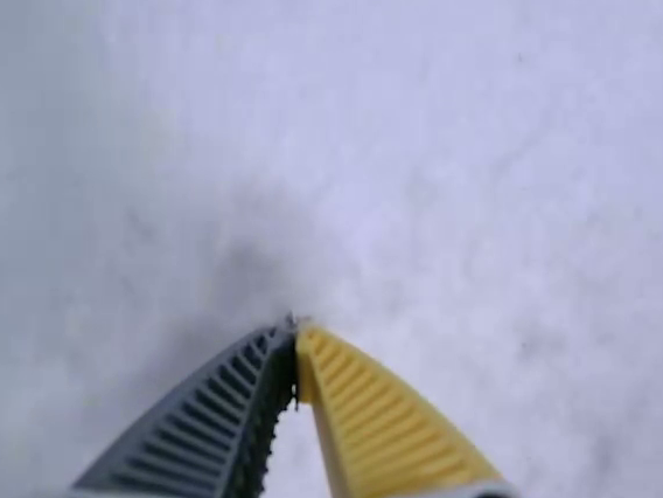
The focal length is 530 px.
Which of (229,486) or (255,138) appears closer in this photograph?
(229,486)

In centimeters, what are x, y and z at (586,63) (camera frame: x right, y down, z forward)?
(6.8, -5.0, 14.2)

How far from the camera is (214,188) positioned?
140mm

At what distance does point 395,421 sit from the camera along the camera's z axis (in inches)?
3.72

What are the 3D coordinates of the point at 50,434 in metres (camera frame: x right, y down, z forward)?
(-0.074, 0.049, 0.139)

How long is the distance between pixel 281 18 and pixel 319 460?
0.12 meters

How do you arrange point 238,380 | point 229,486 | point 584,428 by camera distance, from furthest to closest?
point 584,428 > point 238,380 > point 229,486

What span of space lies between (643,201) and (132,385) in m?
0.14

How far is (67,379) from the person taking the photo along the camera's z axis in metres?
0.14

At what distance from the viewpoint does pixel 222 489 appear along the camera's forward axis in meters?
0.08

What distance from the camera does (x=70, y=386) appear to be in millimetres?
140

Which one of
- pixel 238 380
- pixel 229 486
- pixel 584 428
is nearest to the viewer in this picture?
pixel 229 486

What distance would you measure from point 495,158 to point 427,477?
0.09 m

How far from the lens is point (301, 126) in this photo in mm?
141

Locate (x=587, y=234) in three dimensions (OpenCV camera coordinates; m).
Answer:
(0.068, -0.004, 0.141)

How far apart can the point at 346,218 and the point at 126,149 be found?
6.1 centimetres

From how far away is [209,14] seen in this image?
14.1cm

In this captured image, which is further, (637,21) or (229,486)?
(637,21)

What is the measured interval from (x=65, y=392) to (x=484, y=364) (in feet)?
0.36

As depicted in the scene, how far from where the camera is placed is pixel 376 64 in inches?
5.57

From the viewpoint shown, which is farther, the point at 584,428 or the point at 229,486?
the point at 584,428

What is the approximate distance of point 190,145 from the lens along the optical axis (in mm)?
141

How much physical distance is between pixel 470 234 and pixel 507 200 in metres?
0.01
